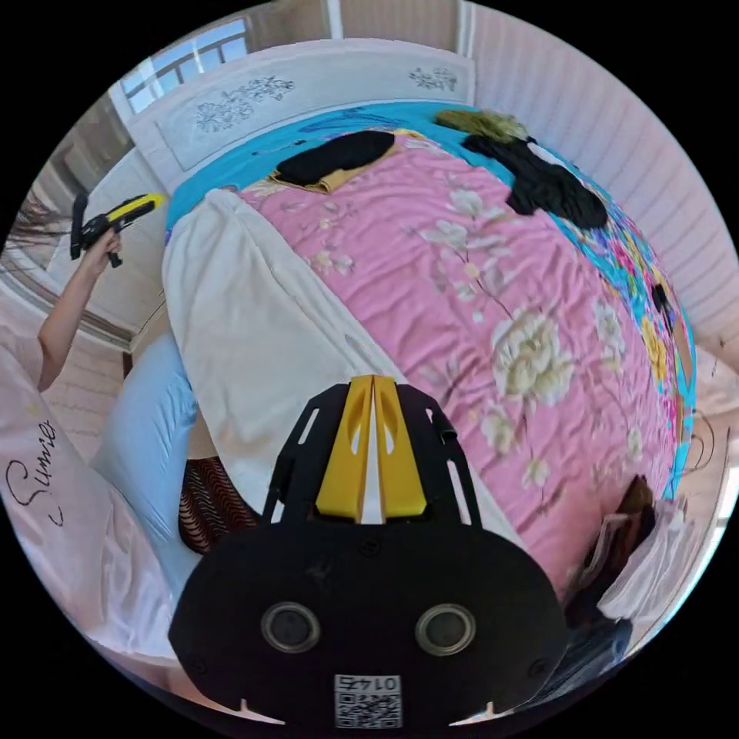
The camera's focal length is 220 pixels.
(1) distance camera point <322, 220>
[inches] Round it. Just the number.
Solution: 12
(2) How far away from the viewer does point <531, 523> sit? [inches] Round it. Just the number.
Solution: 7
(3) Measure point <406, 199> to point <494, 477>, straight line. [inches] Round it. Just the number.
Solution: 17
